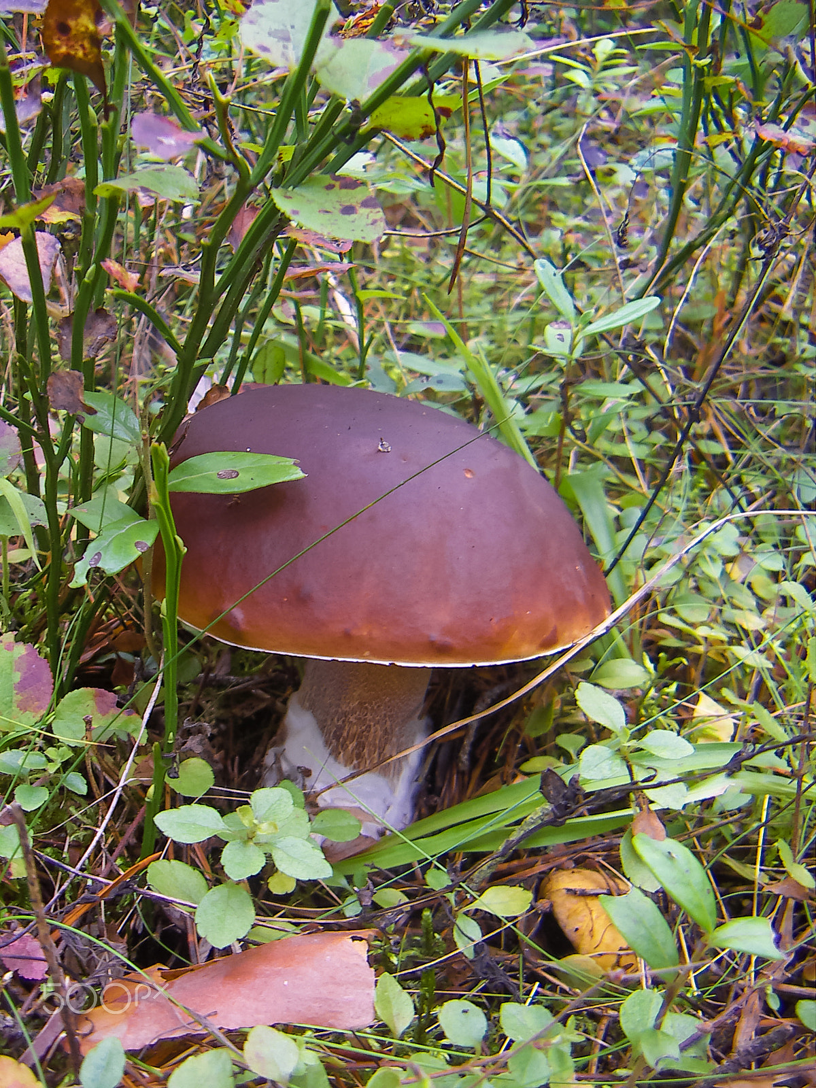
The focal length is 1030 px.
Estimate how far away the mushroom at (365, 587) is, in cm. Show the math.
Edges: (250, 389), (531, 659)
Actual size ~ 8.3 cm
Apparent size = sqrt((531 - 250)**2 + (659 - 389)**2) = 390 px
Distance = focal length * actual size / apparent size = 1030 * 8.3 / 390 = 21.9 cm
